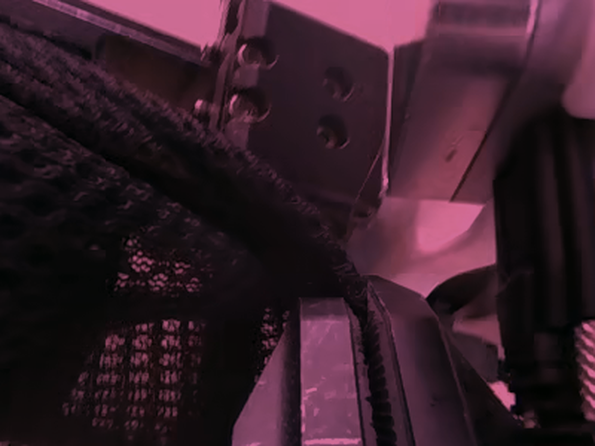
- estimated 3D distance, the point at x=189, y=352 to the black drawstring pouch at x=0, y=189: 0.044 m
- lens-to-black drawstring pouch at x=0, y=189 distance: 0.078 m
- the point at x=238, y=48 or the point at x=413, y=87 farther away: the point at x=238, y=48
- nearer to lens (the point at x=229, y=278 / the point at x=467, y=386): the point at x=467, y=386
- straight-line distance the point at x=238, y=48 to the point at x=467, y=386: 0.069 m
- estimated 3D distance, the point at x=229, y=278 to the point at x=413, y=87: 0.042 m
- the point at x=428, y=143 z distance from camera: 0.090 m
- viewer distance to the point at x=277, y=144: 0.103 m
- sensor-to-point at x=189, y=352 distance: 0.105 m
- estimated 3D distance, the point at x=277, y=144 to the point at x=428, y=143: 0.027 m
